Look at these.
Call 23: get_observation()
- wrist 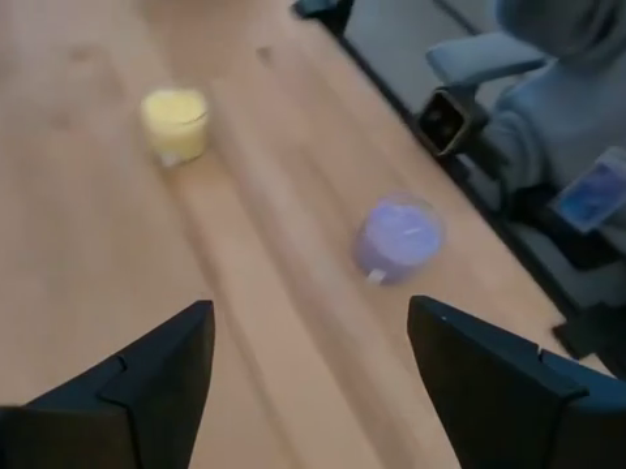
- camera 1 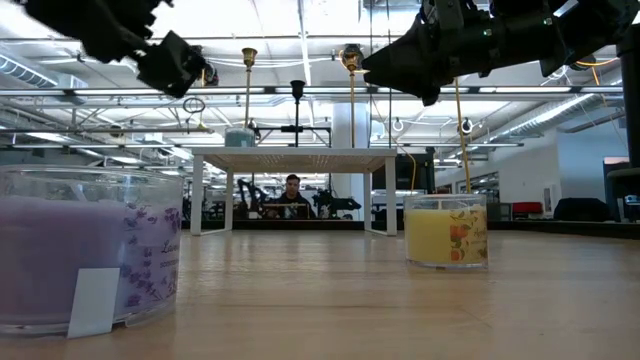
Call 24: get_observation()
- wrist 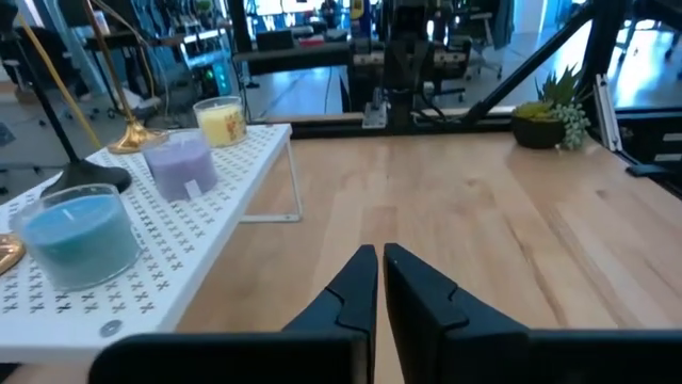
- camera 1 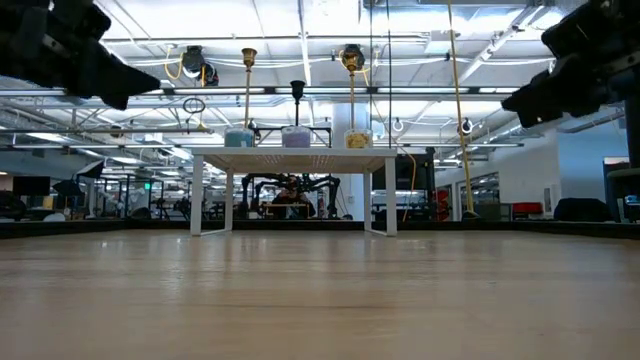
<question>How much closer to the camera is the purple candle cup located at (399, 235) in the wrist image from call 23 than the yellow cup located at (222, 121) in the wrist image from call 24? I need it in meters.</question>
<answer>0.09 m</answer>
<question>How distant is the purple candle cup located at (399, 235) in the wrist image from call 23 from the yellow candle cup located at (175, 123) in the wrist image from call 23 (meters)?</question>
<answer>approximately 0.17 m</answer>
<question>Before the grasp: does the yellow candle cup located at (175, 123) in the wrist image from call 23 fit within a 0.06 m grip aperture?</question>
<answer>yes</answer>
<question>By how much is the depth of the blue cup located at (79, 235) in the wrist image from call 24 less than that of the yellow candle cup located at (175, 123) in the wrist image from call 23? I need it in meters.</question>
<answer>0.12 m</answer>
